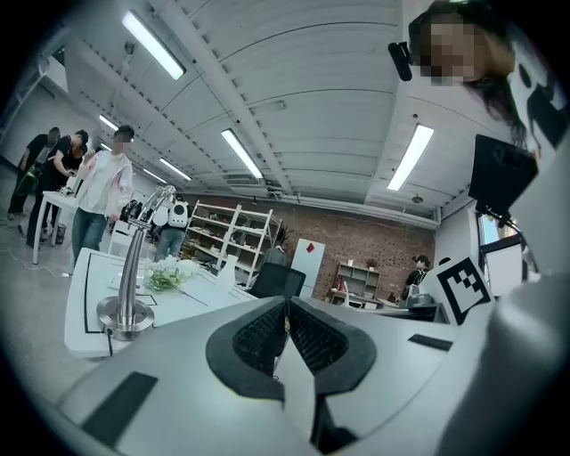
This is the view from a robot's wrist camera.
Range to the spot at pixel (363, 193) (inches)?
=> 107.3
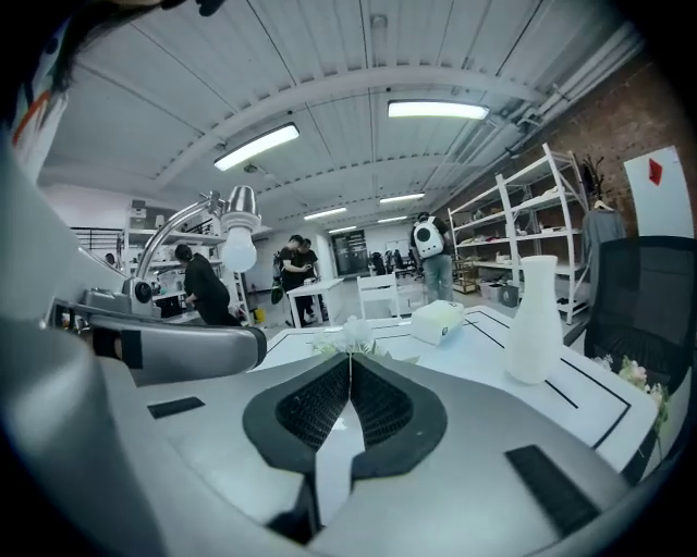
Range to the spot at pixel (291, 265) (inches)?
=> 93.7
